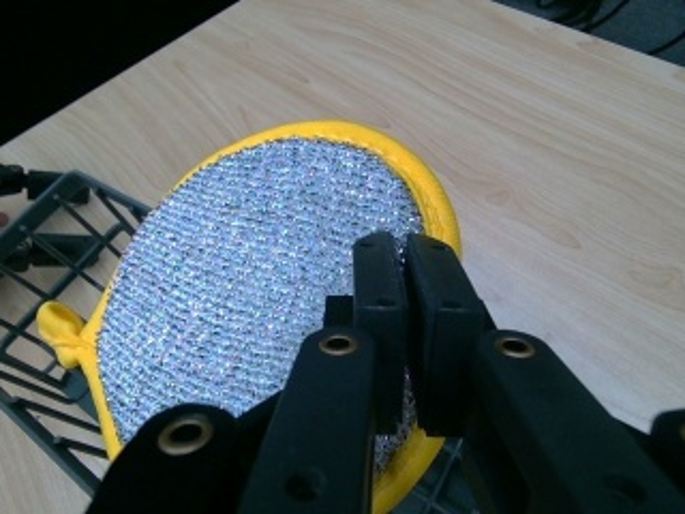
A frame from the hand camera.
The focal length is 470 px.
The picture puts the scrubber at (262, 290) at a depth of 13 centimeters.
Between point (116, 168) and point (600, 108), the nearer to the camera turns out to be point (600, 108).
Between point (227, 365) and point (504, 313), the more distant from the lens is point (504, 313).
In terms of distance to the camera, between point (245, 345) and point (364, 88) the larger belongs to point (364, 88).
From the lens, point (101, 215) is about 36 centimeters away.
